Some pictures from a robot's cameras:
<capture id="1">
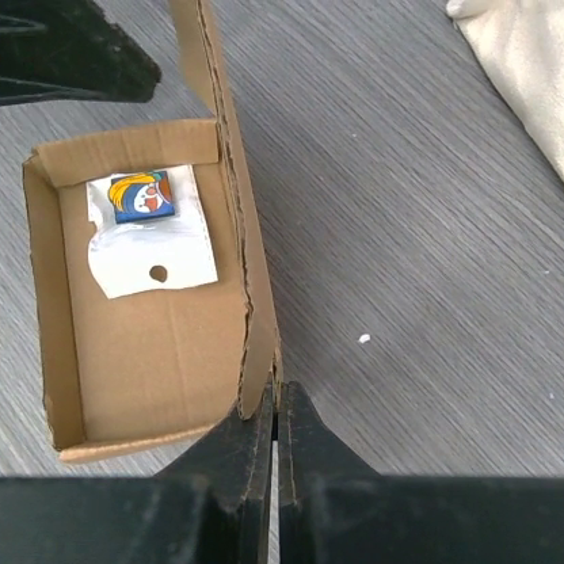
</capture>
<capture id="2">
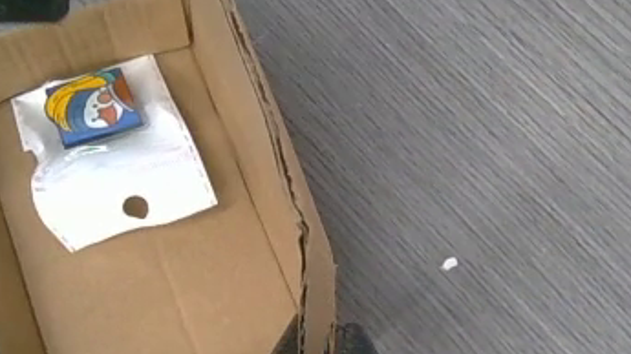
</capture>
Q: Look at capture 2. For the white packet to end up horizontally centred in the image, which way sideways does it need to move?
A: right
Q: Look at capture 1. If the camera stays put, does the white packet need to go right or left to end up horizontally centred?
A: right
